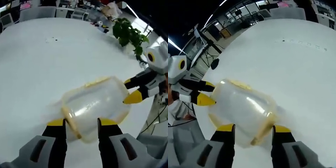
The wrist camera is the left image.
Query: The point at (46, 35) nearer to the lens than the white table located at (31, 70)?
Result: No.
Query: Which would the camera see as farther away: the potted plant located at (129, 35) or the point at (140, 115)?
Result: The potted plant located at (129, 35).
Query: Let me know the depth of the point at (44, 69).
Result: 21.5 cm.
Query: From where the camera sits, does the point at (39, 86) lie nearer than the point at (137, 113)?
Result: Yes.
